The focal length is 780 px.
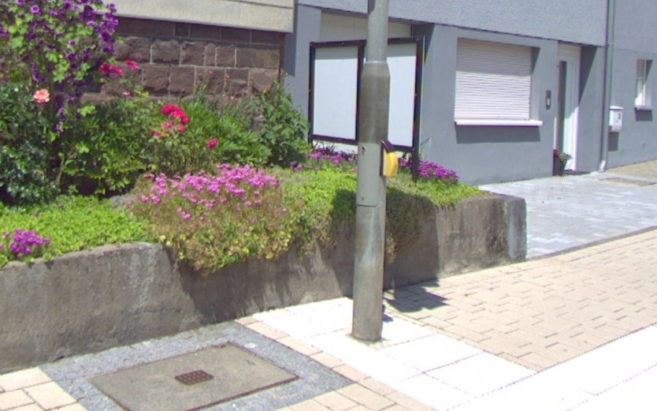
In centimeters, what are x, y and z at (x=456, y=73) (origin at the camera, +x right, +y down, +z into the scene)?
(166, -170, 1084)

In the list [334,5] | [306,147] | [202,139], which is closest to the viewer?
[202,139]

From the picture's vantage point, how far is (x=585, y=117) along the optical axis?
14.3 m

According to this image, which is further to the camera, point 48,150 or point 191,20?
point 191,20

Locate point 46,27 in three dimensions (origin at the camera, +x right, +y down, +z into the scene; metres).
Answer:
(-1.80, -1.08, 4.72)

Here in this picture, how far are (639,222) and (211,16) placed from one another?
512 centimetres

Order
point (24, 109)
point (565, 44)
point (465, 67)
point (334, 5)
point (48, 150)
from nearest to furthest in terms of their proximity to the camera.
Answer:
1. point (24, 109)
2. point (48, 150)
3. point (334, 5)
4. point (465, 67)
5. point (565, 44)

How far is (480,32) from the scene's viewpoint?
1122cm

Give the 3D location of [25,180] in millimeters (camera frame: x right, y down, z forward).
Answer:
(-1747, -121, 4328)

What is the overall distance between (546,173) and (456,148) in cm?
246

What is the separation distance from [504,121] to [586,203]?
6.24 feet

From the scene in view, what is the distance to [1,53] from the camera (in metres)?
5.04

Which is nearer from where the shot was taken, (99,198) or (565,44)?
(99,198)

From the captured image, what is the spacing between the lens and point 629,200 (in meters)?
10.9

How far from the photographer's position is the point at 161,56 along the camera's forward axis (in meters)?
7.04

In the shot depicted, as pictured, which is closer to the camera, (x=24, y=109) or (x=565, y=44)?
(x=24, y=109)

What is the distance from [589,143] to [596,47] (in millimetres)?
1563

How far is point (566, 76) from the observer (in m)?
13.7

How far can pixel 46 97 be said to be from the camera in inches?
194

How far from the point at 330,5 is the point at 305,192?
4.16 metres

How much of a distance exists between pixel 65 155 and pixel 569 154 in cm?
999

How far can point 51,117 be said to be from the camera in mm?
4530

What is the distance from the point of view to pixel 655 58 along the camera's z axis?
51.7ft
